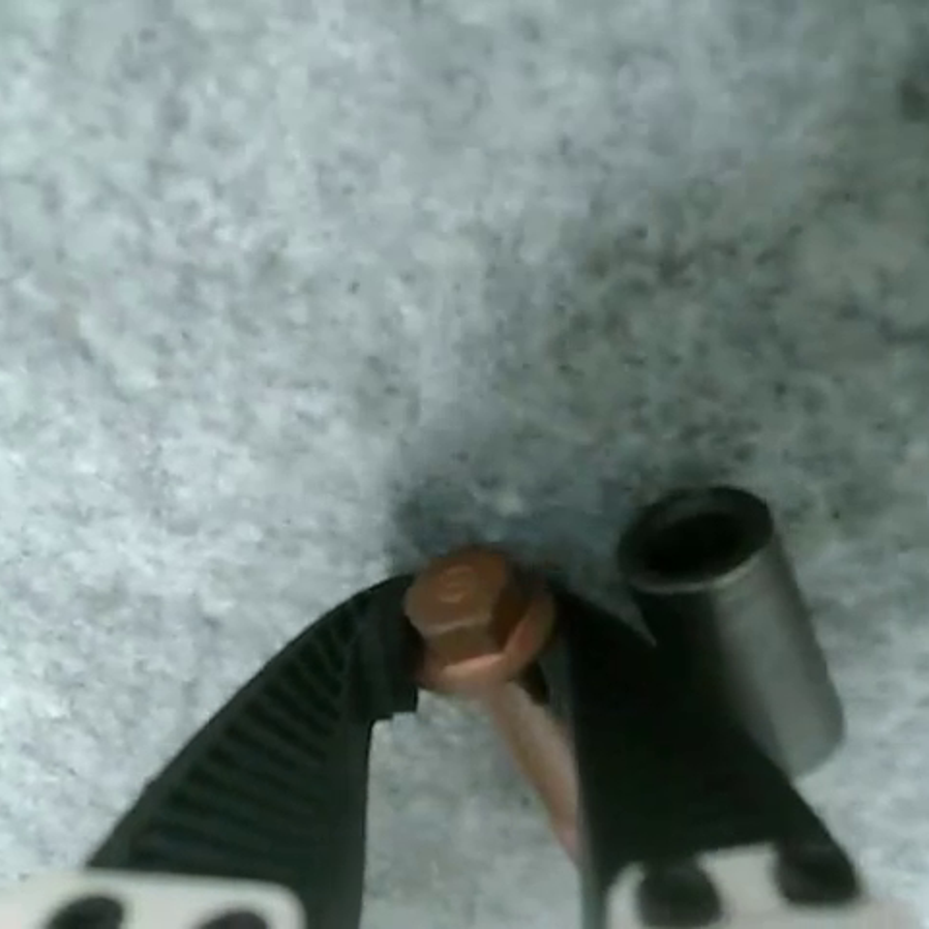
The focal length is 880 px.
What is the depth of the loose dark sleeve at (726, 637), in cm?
9.9
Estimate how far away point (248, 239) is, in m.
0.098
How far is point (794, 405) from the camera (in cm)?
9.7
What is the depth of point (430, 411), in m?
0.107
